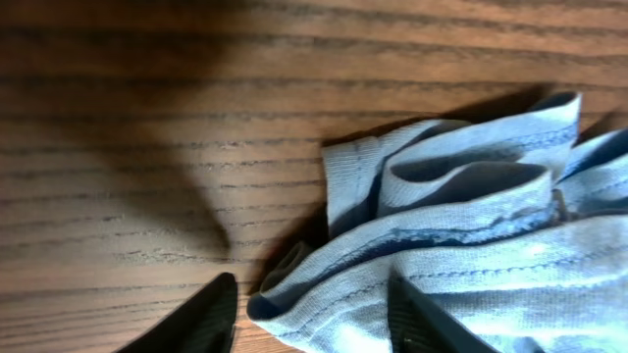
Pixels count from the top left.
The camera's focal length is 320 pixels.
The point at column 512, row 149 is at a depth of 9.2 cm.
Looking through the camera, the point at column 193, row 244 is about 9.1 cm away.
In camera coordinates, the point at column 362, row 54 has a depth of 7.3 cm.
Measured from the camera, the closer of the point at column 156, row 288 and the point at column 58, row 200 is the point at column 58, row 200.
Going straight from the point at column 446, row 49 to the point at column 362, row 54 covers 2.3 cm.
